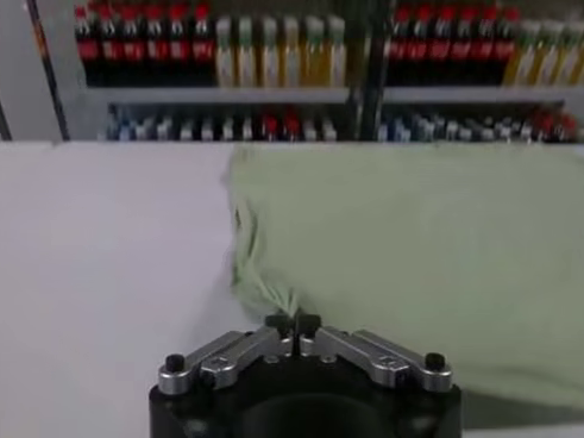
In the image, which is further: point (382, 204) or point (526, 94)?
point (526, 94)

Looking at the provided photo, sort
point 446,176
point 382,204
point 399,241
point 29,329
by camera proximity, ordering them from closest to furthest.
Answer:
point 29,329
point 399,241
point 382,204
point 446,176

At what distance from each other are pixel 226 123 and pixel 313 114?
1.112ft

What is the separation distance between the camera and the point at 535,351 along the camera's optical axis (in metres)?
0.305

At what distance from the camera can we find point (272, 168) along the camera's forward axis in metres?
0.561

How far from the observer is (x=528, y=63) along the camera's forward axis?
1.331 meters

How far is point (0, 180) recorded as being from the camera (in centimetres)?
49.2

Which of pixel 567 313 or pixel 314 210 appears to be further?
pixel 314 210

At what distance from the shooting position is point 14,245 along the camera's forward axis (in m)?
0.378

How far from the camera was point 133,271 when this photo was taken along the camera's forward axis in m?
0.357

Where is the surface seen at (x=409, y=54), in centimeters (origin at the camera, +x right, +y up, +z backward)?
(37.6, 52.7, -128.8)

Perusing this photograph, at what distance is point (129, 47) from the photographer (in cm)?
119.8

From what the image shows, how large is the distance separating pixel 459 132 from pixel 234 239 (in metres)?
1.254

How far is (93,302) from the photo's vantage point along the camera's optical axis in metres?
0.320

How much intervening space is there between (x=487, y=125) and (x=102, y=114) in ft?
4.814

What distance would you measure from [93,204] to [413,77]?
1172 millimetres

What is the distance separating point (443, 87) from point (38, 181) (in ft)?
4.024

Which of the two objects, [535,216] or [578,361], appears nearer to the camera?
[578,361]

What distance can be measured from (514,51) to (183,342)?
1.453 m

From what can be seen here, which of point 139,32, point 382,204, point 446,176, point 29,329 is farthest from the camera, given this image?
point 139,32

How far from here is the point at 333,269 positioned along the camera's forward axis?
1.235 ft

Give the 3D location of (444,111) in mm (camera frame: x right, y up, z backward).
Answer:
(598, 423, -1588)

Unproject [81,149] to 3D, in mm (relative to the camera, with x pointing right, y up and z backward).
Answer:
(-326, 107, -587)
